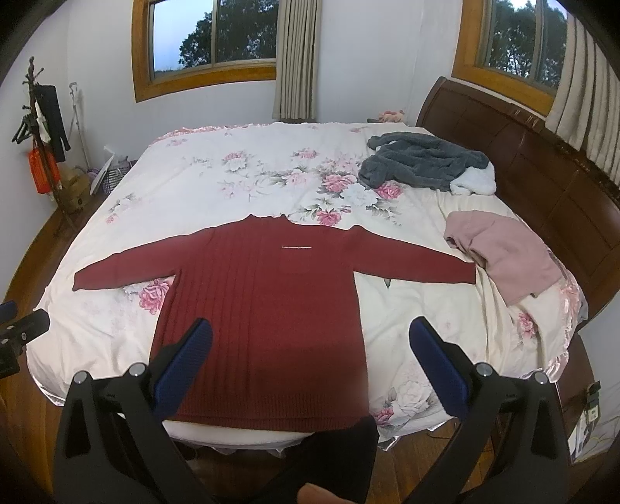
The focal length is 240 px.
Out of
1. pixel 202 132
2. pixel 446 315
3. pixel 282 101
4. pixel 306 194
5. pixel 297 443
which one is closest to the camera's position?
pixel 297 443

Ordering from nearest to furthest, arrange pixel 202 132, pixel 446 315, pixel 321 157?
pixel 446 315
pixel 321 157
pixel 202 132

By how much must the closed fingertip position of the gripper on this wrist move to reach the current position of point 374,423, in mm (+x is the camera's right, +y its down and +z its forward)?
(118, 282, 223)

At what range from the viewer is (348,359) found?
0.453m

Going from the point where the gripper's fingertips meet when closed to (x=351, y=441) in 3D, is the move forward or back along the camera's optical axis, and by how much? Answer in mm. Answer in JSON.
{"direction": "forward", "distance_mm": 189}

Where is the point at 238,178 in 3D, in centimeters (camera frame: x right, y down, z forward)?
(-32.6, -34.2, 99.6)

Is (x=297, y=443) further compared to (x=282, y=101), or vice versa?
(x=282, y=101)

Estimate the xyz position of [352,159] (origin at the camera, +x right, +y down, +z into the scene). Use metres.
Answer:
(0.207, -0.475, 1.114)

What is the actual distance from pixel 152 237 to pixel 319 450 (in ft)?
2.529

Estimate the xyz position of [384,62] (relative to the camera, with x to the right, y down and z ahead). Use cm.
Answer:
(67.1, -176.2, 157.1)

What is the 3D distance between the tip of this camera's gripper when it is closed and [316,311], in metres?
0.414

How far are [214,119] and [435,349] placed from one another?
2.354 meters

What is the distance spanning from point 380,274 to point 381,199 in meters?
0.377

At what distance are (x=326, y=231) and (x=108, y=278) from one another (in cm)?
70.7

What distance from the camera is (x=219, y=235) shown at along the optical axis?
696 millimetres

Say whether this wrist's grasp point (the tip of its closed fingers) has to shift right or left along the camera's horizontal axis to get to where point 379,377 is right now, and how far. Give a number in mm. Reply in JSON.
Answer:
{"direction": "right", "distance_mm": 141}

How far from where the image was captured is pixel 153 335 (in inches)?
17.48

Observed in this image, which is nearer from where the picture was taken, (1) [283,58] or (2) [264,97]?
(1) [283,58]

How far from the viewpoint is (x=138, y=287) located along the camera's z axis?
0.527 m

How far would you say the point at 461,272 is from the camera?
0.622m

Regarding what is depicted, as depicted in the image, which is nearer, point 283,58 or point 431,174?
point 431,174

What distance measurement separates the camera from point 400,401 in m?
0.403

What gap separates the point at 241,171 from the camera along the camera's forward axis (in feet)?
3.391

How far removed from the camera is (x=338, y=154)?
114.9cm

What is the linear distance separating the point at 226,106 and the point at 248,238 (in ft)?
5.795

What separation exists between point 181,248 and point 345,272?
0.485 meters

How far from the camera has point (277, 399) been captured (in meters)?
0.387
